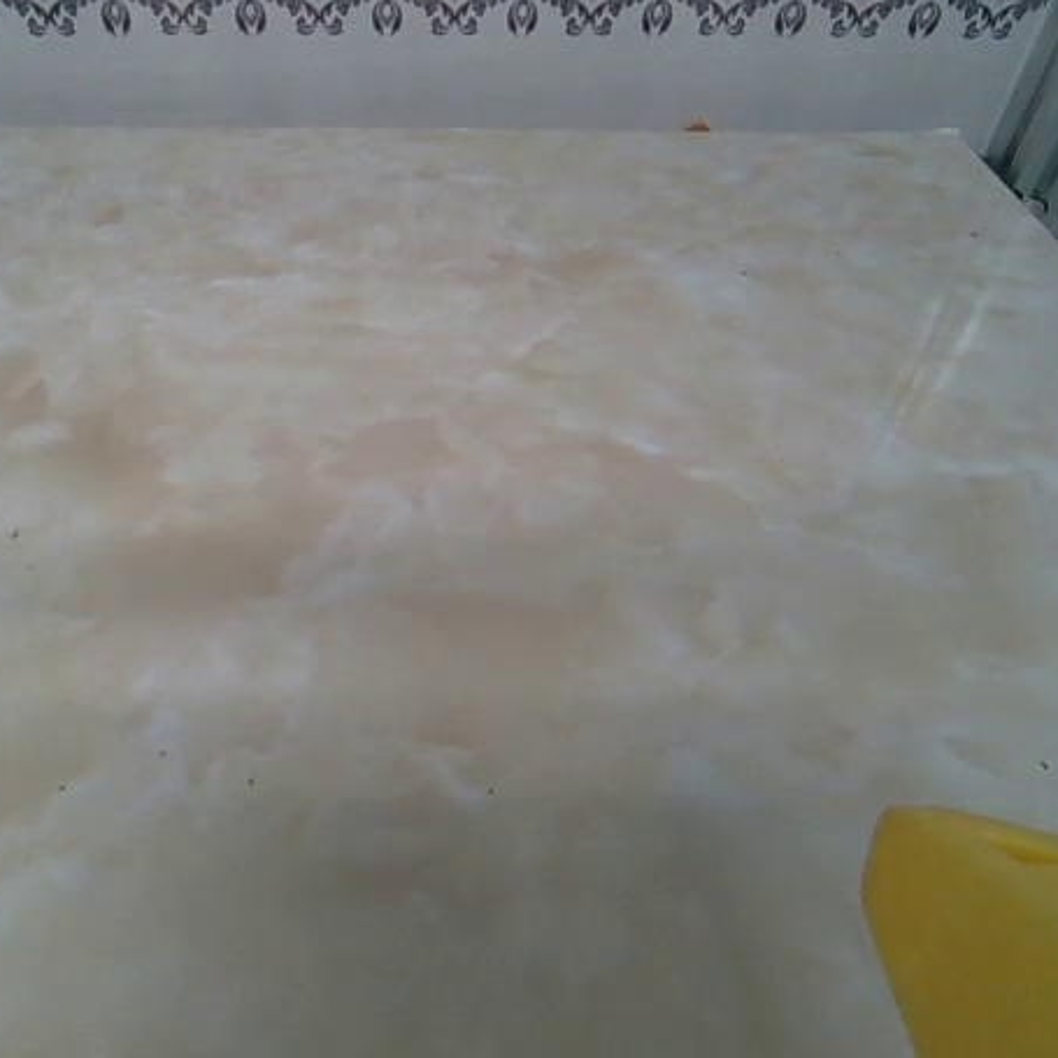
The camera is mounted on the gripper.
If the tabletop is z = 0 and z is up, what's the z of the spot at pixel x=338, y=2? 4.7 cm
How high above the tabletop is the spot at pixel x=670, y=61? 2.3 cm
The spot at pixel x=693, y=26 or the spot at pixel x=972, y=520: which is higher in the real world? the spot at pixel x=693, y=26
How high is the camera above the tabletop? 17.6 cm
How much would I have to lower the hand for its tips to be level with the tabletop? 8.5 cm
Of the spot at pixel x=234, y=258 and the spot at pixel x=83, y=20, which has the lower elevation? the spot at pixel x=234, y=258
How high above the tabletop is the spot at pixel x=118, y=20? 4.0 cm
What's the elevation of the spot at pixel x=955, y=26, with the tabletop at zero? 3.9 cm
